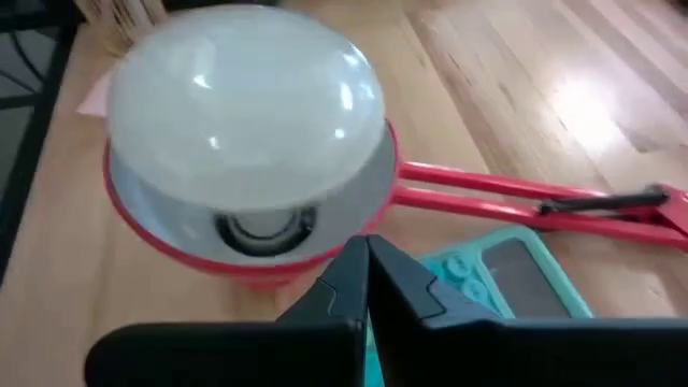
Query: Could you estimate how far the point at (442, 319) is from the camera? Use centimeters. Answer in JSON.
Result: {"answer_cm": 5.9}
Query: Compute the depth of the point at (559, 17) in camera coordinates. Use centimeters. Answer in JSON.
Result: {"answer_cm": 41.8}
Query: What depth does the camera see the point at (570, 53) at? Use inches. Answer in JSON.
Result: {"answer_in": 15.1}
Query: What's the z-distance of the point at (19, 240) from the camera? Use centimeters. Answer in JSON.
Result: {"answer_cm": 27.2}
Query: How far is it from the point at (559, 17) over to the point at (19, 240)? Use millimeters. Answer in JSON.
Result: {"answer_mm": 593}
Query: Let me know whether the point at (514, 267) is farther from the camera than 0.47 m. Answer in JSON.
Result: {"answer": false}
